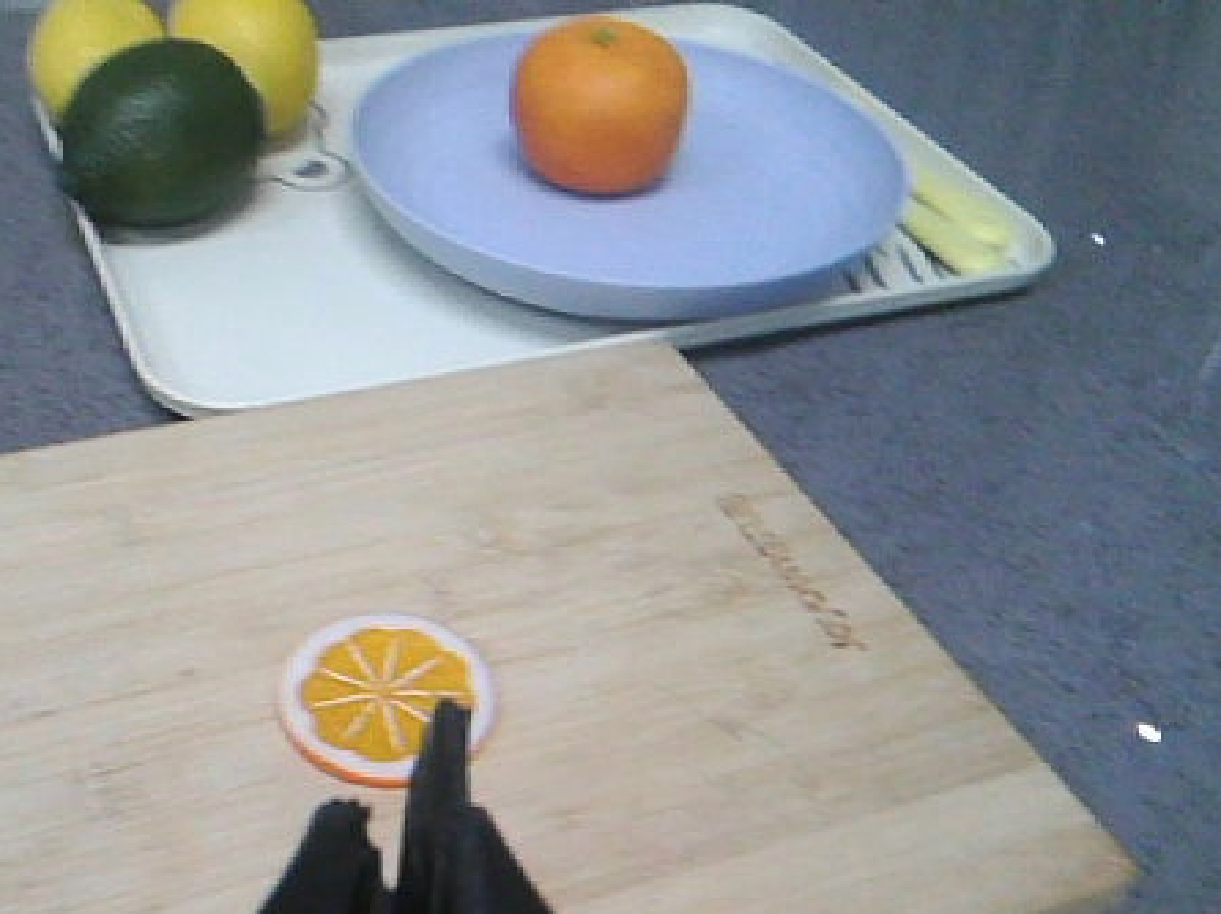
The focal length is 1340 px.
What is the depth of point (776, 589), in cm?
39.1
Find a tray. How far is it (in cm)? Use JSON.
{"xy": [294, 299], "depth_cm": 51.0}
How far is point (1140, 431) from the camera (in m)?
0.479
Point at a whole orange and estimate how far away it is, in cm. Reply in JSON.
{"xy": [598, 88], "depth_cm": 52.8}
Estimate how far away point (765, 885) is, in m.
0.320
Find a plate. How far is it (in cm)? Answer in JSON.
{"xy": [781, 184], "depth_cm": 58.2}
